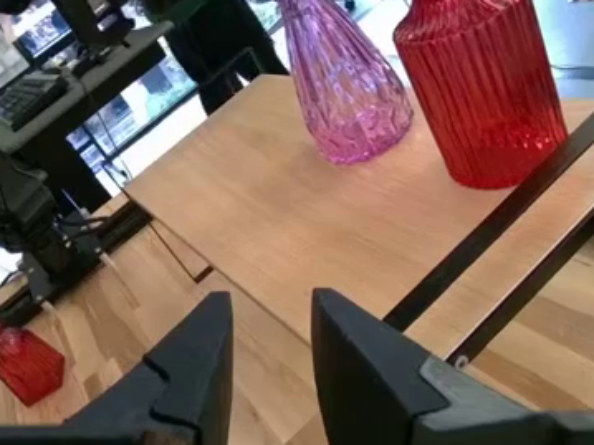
**What's the length of the vector from the spot at (80, 70) to the spot at (460, 325)? (Unit: mm) Just the number.**
1174

**Which would the camera see as farther away: the spot at (568, 33) or the spot at (460, 325)?**
spot at (568, 33)

**Between the spot at (394, 427) and the spot at (502, 177), which is at greater depth?**
spot at (502, 177)

**Say which is nearer to the lens: the spot at (80, 70) or the spot at (444, 43).**
spot at (444, 43)

**What's the distance to the spot at (181, 258) from the camera position? (Unit: mm) Just the number.**
671

